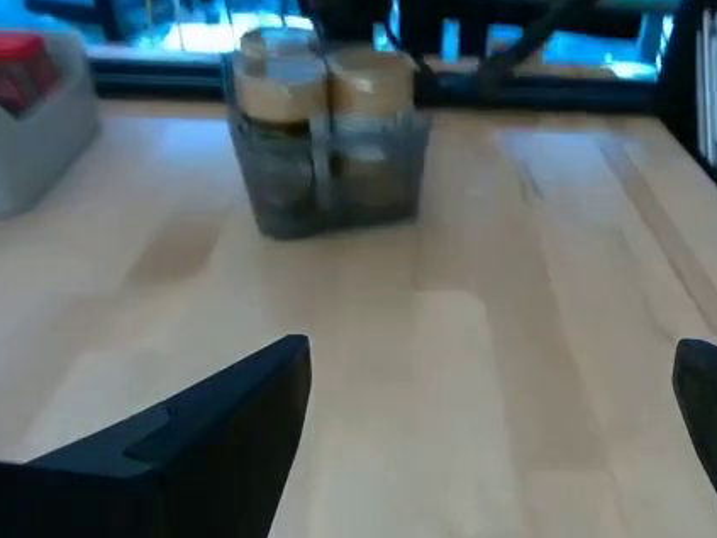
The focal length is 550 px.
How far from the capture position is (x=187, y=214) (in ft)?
1.446

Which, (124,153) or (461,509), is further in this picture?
(124,153)

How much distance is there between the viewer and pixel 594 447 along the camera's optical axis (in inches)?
10.40

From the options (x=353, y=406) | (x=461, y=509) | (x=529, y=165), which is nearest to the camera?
(x=461, y=509)

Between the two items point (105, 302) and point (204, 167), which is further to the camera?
point (204, 167)

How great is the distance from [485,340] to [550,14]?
0.404 metres

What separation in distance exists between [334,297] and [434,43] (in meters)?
0.679

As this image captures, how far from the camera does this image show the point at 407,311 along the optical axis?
1.138 ft

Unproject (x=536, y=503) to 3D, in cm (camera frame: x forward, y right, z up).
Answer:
(24.4, 8.2, -10.8)

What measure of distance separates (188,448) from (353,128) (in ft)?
1.061

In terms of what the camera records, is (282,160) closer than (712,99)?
Yes

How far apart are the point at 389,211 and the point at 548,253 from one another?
123 millimetres

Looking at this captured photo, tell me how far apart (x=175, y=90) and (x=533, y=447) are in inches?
21.02

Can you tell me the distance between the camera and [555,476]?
0.253 meters

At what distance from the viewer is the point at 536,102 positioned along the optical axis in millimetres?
593

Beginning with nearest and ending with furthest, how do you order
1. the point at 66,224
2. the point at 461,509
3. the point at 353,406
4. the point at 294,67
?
the point at 461,509, the point at 353,406, the point at 294,67, the point at 66,224

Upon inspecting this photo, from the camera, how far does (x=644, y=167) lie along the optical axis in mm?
493

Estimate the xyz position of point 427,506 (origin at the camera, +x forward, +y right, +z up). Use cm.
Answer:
(24.6, 3.2, -10.8)

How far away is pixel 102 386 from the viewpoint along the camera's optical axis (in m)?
0.311

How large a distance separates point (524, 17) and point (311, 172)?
0.599 meters

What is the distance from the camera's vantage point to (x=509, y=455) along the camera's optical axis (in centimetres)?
26.4

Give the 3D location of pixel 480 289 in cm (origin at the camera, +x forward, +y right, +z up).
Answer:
(36.2, 8.3, -1.4)

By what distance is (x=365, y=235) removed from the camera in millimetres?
414
